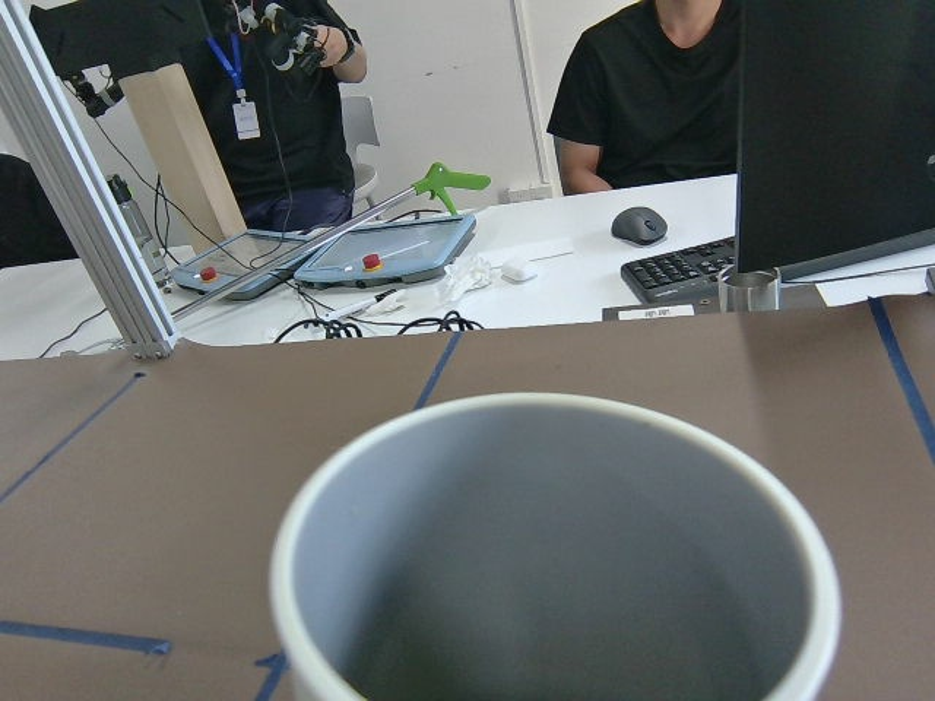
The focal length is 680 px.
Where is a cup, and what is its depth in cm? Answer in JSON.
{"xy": [501, 546], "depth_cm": 16.2}
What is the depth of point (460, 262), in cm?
117.4
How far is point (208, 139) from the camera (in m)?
1.49
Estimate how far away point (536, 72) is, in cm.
242.3
